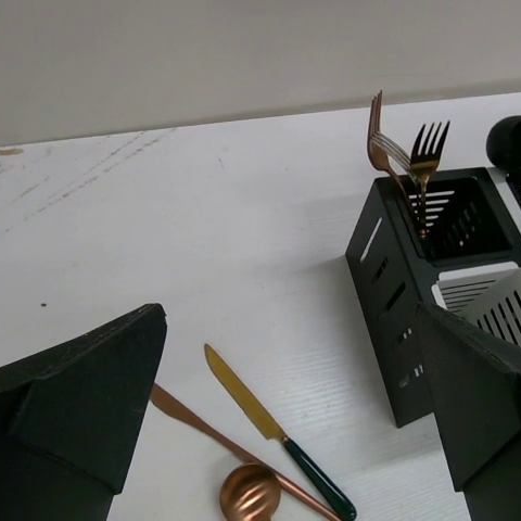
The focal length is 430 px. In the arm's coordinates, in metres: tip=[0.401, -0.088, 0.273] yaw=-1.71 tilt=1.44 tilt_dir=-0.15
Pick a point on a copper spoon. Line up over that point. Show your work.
Copper spoon: at (251, 491)
Where the gripper would land: (265, 439)
Gap right in the image ≈ -0.009 m
Gap up in the image ≈ -0.042 m
Image right, in the arm's axes = (cos(yaw), sin(yaw)) = (cos(-1.71), sin(-1.71)) = (-0.139, -0.990)
Image up, in the arm's axes = (-sin(yaw), cos(yaw)) = (0.990, -0.139)
Move = gap right * image right + gap up * image up = -0.009 * (-0.139, -0.990) + (-0.042) * (0.990, -0.139) = (-0.040, 0.015) m
New position = tip + move = (0.401, -0.088) + (-0.040, 0.015) = (0.361, -0.073) m
Distance to move = sqrt((-0.040)^2 + 0.015^2) = 0.043 m
Lined up already (within 0.02 m)? 0.043 >= 0.02, so no
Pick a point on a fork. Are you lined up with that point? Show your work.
Fork: at (424, 162)
Where the gripper would land: (265, 439)
Gap right in the image ≈ 0.110 m
Gap up in the image ≈ 0.175 m
Image right, in the arm's axes = (cos(yaw), sin(yaw)) = (cos(-1.71), sin(-1.71)) = (-0.139, -0.990)
Image up, in the arm's axes = (-sin(yaw), cos(yaw)) = (0.990, -0.139)
Move = gap right * image right + gap up * image up = 0.110 * (-0.139, -0.990) + 0.175 * (0.990, -0.139) = (0.158, -0.133) m
New position = tip + move = (0.401, -0.088) + (0.158, -0.133) = (0.559, -0.221) m
Distance to move = sqrt(0.158^2 + (-0.133)^2) = 0.207 m
Lined up (within 0.02 m)? 0.207 >= 0.02, so no
